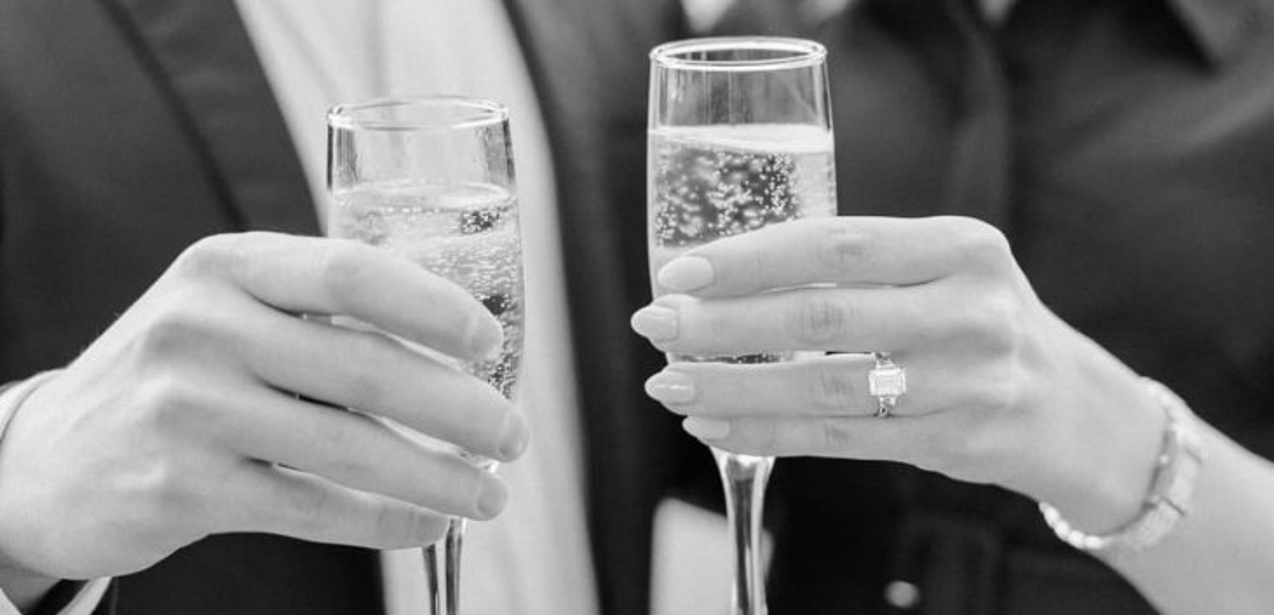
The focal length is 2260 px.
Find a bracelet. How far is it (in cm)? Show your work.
Location: (1156, 497)
Opposite edges: (1097, 554), (1194, 427)
Span in the image = √((1194 − 1097)² + (554 − 427)²) = 160 px
Actual span ≈ 4.6 cm
Distance = focal length × actual span ÷ span in the image = 2260 × 4.6 ÷ 160 = 65.0 cm
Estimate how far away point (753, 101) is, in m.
0.583
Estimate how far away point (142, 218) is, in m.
0.684
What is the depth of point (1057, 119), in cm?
78.0
